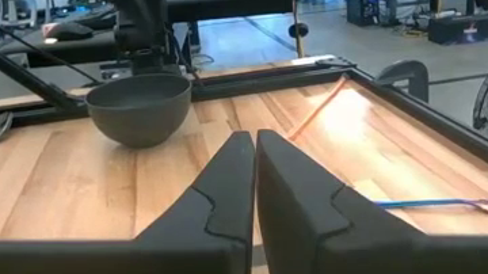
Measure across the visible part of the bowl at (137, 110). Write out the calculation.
Physical size ≈ 12.9 cm
Edge pixels: (90, 111), (187, 111)
Size in pixels = 187 − 90 = 97 px
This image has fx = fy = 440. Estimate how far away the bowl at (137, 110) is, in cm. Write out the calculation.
Distance = focal length × physical size ÷ size in pixels = 440 × 12.9 ÷ 97 = 58.5 cm
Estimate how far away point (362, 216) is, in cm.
6.4
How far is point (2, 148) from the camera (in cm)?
65.1
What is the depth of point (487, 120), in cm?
181.8
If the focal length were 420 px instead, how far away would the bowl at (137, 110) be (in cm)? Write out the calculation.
Distance = focal length × physical size ÷ size in pixels = 420 × 12.9 ÷ 97 = 55.9 cm
